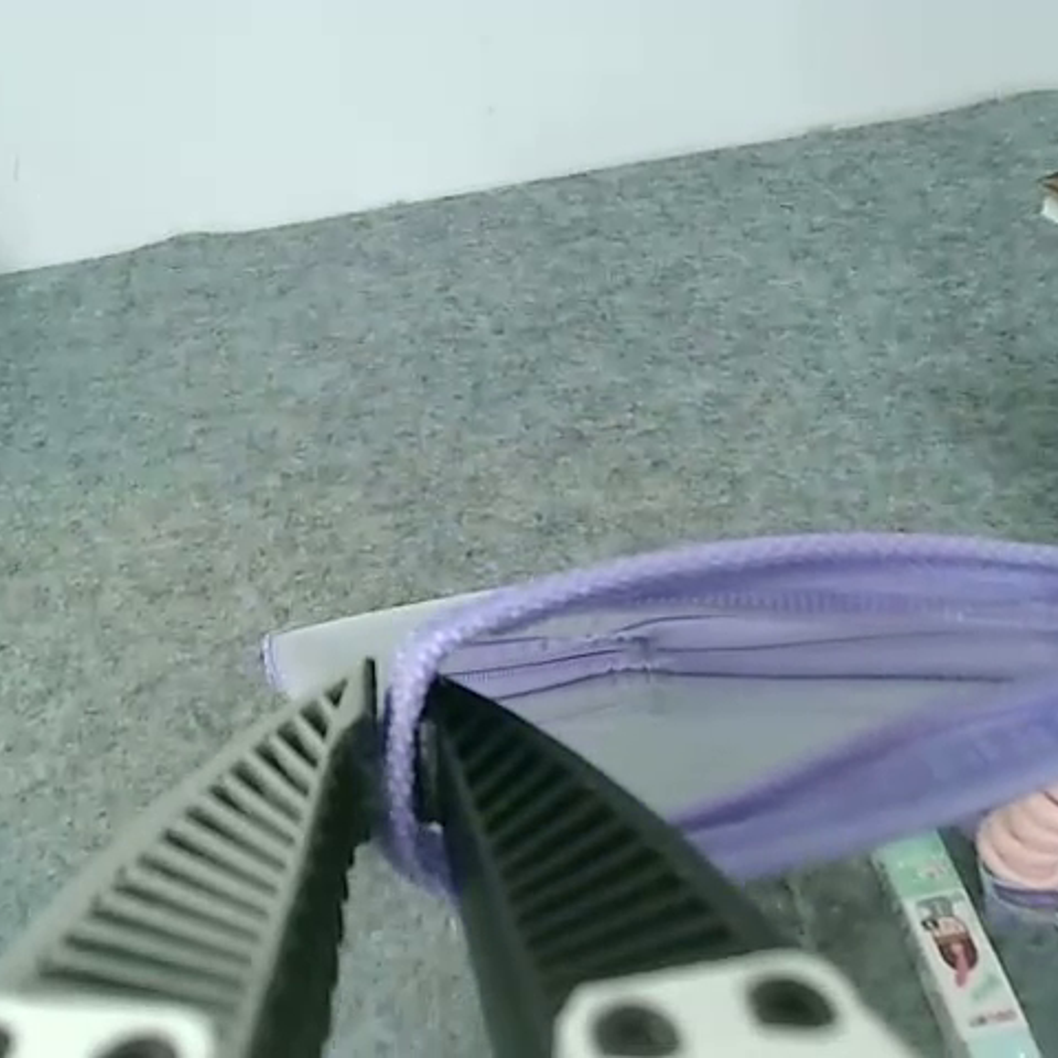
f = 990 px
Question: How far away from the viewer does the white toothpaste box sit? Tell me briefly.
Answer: Roughly 25.0 cm from the viewpoint.

